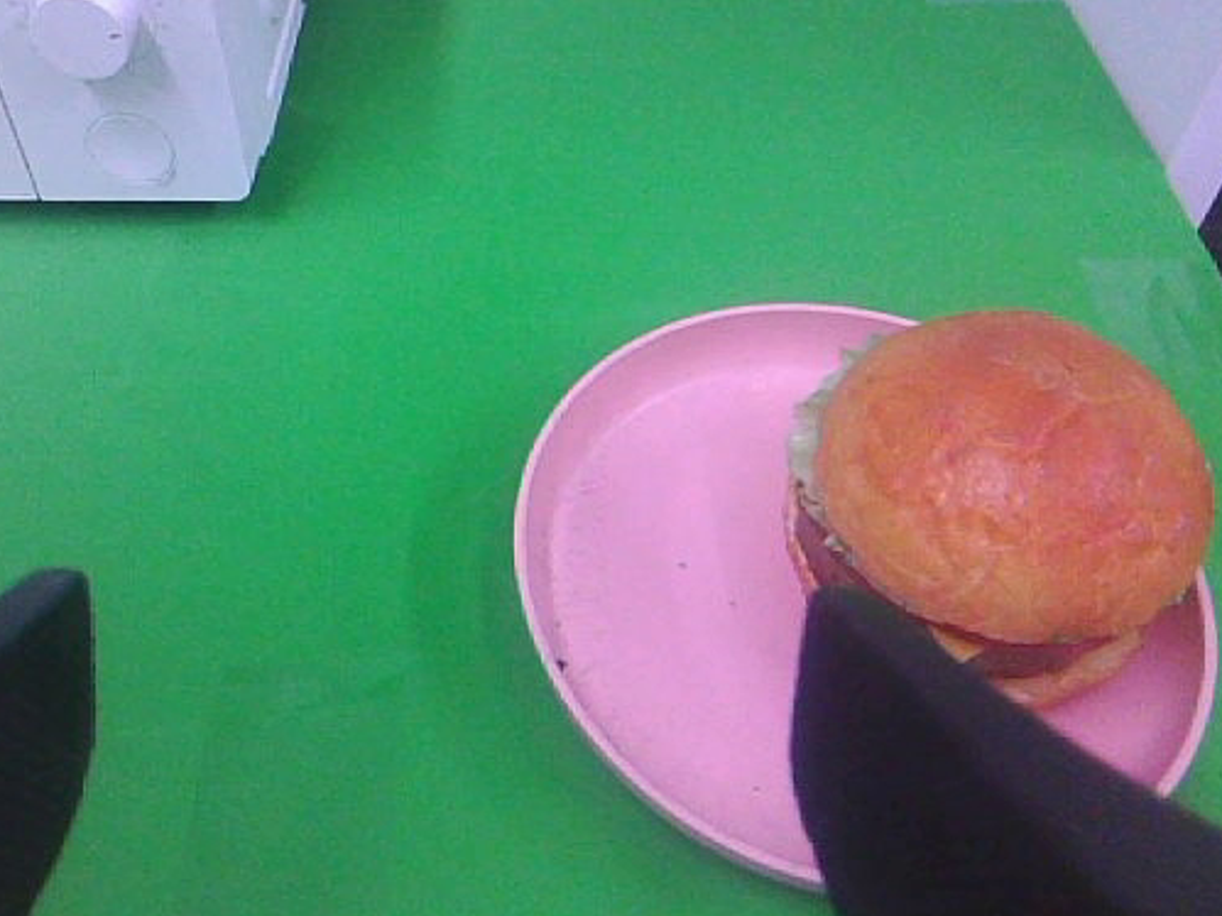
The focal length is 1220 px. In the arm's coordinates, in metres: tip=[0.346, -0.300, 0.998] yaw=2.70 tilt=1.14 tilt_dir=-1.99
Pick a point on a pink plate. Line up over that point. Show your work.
Pink plate: pixel (652, 564)
Going straight down, the gripper lands: below the image
Offset right in the image ~ 0.061 m
Offset up in the image ~ 0.170 m
Image right, in the arm's axes = (cos(yaw), sin(yaw)) = (cos(2.70), sin(2.70)) = (-0.904, 0.427)
Image up, in the arm's axes = (-sin(yaw), cos(yaw)) = (-0.427, -0.904)
Move = offset right * image right + offset up * image up = 0.061 * (-0.904, 0.427) + 0.170 * (-0.427, -0.904) = (-0.128, -0.128) m
Target = tip + move = (0.346, -0.300) + (-0.128, -0.128) = (0.218, -0.428) m
Length of the move = sqrt((-0.128)**2 + (-0.128)**2) = 0.181 m
Lined up before the move (within 0.02 m)? 0.181 >= 0.02, so no
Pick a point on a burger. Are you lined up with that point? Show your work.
Burger: pixel (995, 476)
Going straight down, the gripper lands: below the image
Offset right in the image ~ 0.133 m
Offset up in the image ~ 0.129 m
Image right, in the arm's axes = (cos(yaw), sin(yaw)) = (cos(2.70), sin(2.70)) = (-0.904, 0.427)
Image up, in the arm's axes = (-sin(yaw), cos(yaw)) = (-0.427, -0.904)
Move = offset right * image right + offset up * image up = 0.133 * (-0.904, 0.427) + 0.129 * (-0.427, -0.904) = (-0.175, -0.060) m
Target = tip + move = (0.346, -0.300) + (-0.175, -0.060) = (0.171, -0.360) m
Length of the move = sqrt((-0.175)**2 + (-0.060)**2) = 0.185 m
Lined up (within 0.02 m)? 0.185 >= 0.02, so no
